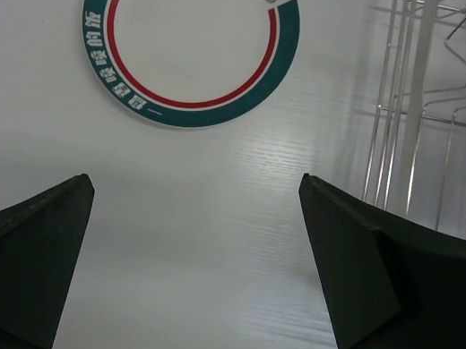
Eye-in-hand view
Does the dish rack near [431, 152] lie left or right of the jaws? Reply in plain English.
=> Relative to the gripper, the dish rack near [431, 152] is on the right.
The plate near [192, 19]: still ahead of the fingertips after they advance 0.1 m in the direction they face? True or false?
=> true
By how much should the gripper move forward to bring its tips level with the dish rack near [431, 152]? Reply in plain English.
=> The remaining forward travel before the fingers are even with the dish rack near [431, 152] is 0.125 m.
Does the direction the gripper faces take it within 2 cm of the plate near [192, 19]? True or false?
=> false
